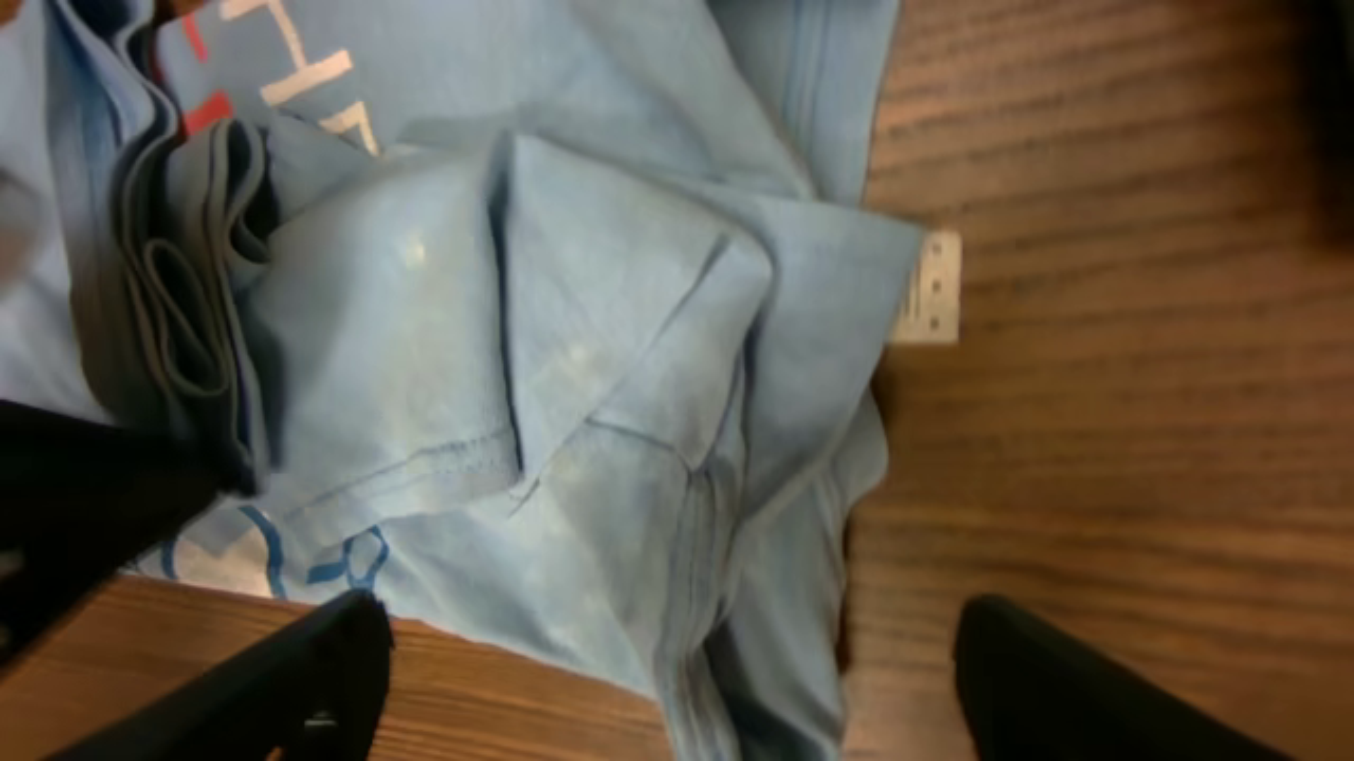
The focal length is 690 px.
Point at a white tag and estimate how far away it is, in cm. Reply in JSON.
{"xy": [927, 318], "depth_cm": 16.5}
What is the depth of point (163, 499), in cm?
18.5
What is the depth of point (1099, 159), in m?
0.149
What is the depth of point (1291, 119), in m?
0.138
